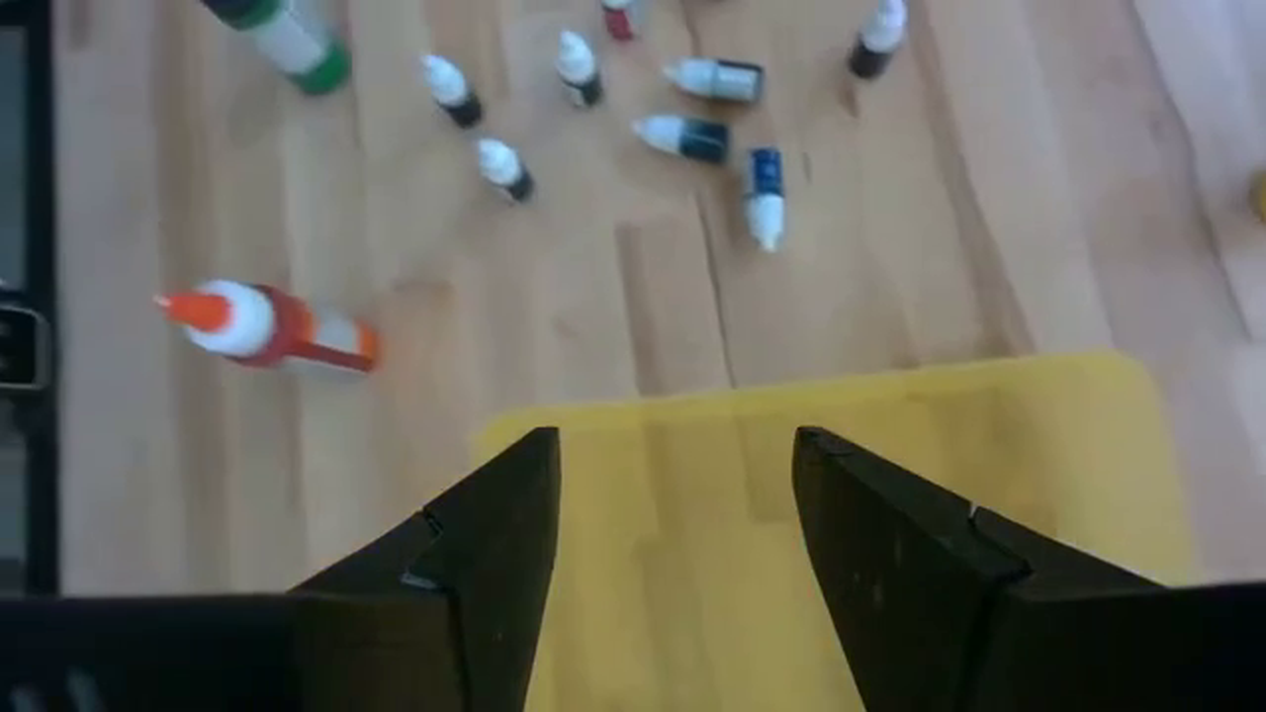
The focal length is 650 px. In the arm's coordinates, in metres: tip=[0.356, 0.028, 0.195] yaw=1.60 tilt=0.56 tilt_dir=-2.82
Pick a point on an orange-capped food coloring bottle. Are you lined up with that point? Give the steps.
Orange-capped food coloring bottle: at (248, 323)
Going straight down, the gripper lands at: (727, 465)
Offset right in the image ~ -0.177 m
Offset up in the image ~ 0.052 m
Image right, in the arm's axes = (cos(yaw), sin(yaw)) = (cos(1.60), sin(1.60)) = (-0.029, 1.000)
Image up, in the arm's axes = (-sin(yaw), cos(yaw)) = (-1.000, -0.029)
Move = offset right * image right + offset up * image up = -0.177 * (-0.029, 1.000) + 0.052 * (-1.000, -0.029) = (-0.047, -0.179) m
Target = tip + move = (0.356, 0.028) + (-0.047, -0.179) = (0.309, -0.151) m
Length of the move = sqrt((-0.047)**2 + (-0.179)**2) = 0.185 m
Lined up (within 0.02 m)? 0.185 >= 0.02, so no
